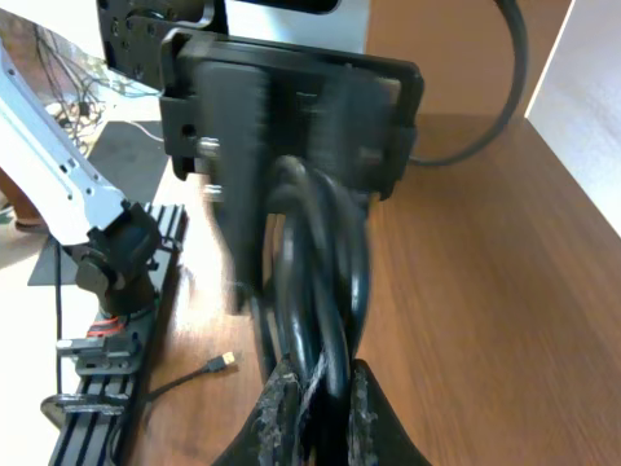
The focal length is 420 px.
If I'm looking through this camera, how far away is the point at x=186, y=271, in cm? ~62.6 cm
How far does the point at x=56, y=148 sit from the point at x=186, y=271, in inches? ~10.6 in
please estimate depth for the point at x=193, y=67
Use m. ~0.144 m
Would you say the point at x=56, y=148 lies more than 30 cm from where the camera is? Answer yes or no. Yes
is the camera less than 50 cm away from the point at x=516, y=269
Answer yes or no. No
